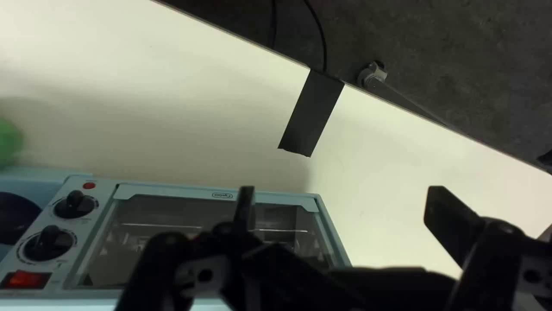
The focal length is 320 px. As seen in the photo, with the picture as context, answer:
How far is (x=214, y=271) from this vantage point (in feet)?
0.38

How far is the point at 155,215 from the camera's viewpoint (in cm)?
36.5

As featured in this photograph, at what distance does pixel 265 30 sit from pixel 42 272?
1018mm

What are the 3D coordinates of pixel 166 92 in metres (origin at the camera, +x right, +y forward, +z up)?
(-0.131, 0.375, 0.076)

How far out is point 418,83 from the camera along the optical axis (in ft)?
4.22

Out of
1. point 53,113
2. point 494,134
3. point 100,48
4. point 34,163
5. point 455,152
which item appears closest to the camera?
point 100,48

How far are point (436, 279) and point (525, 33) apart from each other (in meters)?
1.58

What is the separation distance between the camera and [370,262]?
0.57 meters

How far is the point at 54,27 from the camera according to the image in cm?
32.8

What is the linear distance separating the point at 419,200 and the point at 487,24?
3.504 ft

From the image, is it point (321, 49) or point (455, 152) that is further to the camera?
point (321, 49)

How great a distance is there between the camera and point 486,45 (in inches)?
49.37

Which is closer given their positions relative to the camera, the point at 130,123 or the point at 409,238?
the point at 130,123

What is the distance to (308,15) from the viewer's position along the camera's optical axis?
43.68 inches

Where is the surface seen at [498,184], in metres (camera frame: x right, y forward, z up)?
(0.368, 0.526, -0.046)

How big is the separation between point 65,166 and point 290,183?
0.972ft

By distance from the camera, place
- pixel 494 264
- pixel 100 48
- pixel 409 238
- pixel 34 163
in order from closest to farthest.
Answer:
1. pixel 494 264
2. pixel 100 48
3. pixel 34 163
4. pixel 409 238

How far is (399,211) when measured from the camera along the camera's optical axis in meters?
0.52

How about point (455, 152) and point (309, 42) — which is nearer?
point (455, 152)

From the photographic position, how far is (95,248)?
305 mm

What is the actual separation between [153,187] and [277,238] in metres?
0.17

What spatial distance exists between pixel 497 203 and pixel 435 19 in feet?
2.90

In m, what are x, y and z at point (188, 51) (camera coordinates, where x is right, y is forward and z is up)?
(-0.100, 0.356, 0.118)
